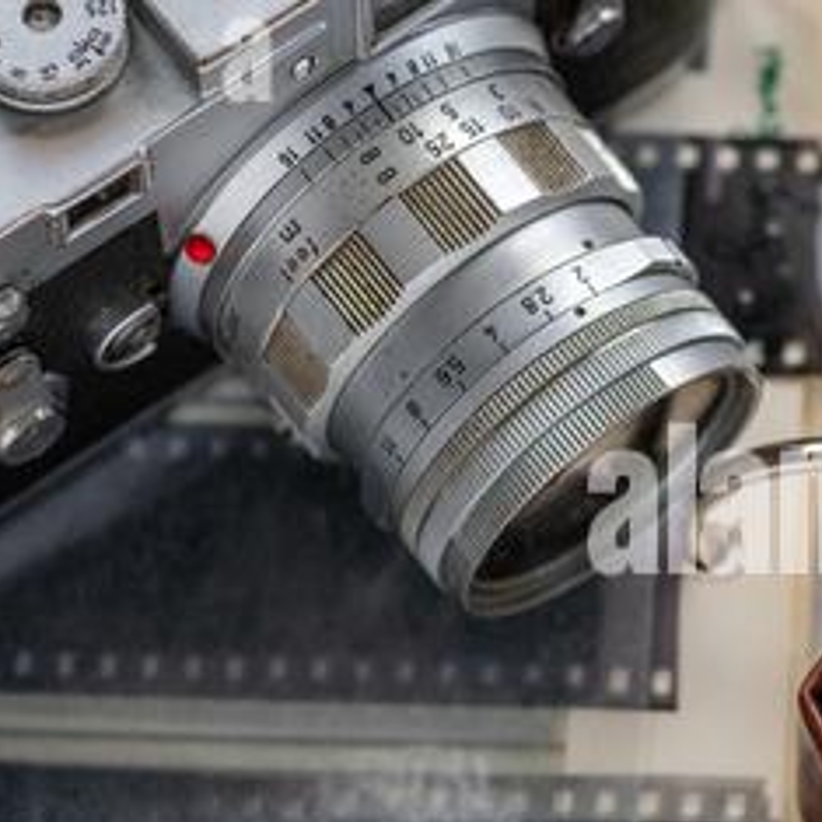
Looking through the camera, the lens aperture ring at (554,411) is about thirty-four centimetres away.
